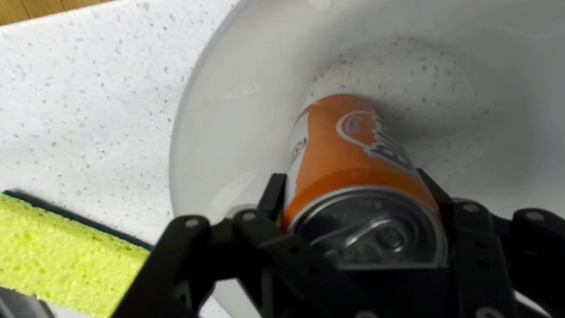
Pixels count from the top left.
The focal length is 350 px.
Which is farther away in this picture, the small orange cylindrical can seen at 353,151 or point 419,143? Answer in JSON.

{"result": "point 419,143"}

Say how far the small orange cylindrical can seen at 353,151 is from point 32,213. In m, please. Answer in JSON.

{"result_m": 0.220}

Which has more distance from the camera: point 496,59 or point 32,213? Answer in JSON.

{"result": "point 32,213"}

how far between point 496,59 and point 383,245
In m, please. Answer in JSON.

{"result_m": 0.133}

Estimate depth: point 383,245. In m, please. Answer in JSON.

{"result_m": 0.122}

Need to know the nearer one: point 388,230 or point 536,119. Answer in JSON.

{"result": "point 388,230"}

